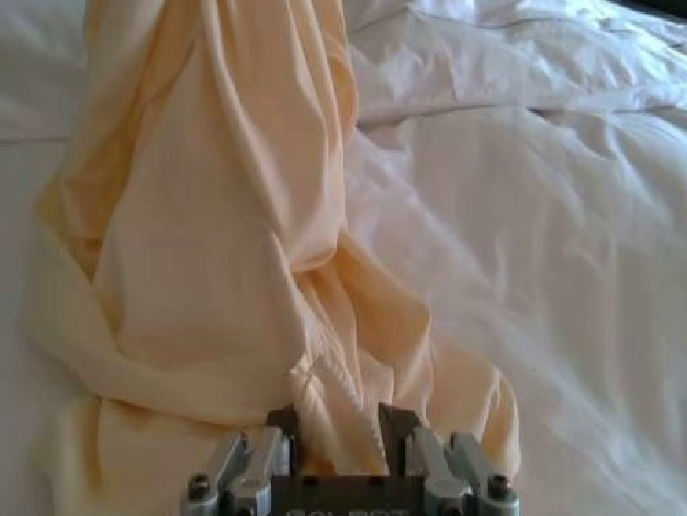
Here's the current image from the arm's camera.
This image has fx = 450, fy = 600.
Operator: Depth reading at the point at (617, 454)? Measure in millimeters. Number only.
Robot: 302
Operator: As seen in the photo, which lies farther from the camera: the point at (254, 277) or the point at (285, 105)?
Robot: point at (285, 105)
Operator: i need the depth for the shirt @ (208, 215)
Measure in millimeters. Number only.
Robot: 271
